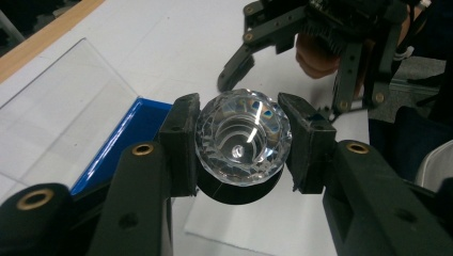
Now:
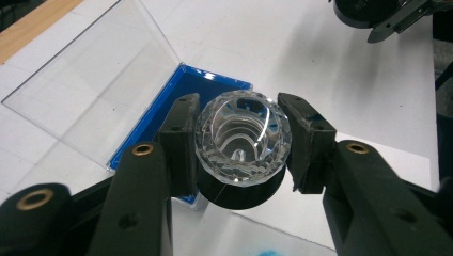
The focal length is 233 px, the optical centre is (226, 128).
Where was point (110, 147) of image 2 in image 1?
[71, 182]
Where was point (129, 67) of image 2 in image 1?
[92, 104]
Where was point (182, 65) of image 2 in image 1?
[139, 98]
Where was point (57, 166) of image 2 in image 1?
hidden
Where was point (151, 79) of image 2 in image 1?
[112, 113]
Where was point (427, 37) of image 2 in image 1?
hidden
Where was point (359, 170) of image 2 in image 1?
on the gripper
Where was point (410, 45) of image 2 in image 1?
hidden
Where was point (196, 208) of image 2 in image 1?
hidden
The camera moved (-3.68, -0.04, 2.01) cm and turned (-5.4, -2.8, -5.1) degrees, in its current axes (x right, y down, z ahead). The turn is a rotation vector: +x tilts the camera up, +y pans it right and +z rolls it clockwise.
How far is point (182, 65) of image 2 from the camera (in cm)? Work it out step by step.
Same point in image 1: (139, 98)
Lens distortion: small
Corrected for the turn = (139, 98) rotated by (5.4, 2.8, 5.1) degrees = (154, 69)
Parallax in x = 154 - 182 = -28 px
Pixels from centre = 154 - 226 = -72 px
Depth = (focal length · move right - pixels from centre · move ahead) / parallax = (233 · (-3.68) - (-72) · 2.01) / (-28) = (-857.44 - (-144.72)) / (-28) = -712.72 / (-28) = 25.5 cm
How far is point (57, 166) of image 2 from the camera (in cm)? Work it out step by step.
Same point in image 1: hidden, so can't triangulate
Estimated depth ≈ 21.7 cm
